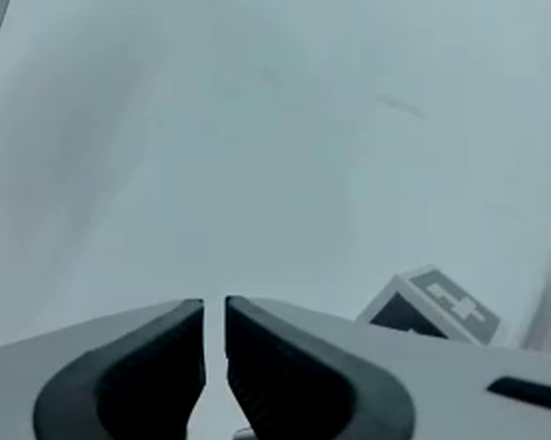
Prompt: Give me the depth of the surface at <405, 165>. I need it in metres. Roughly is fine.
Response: 0.58

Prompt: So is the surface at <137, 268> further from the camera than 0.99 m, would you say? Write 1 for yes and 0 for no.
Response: 0

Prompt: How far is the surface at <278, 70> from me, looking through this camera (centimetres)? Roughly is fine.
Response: 43

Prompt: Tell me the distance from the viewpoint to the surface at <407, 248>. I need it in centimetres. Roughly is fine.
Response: 64

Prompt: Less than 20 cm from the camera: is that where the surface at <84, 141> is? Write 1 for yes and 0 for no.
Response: 0

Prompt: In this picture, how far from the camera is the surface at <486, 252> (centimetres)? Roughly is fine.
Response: 78

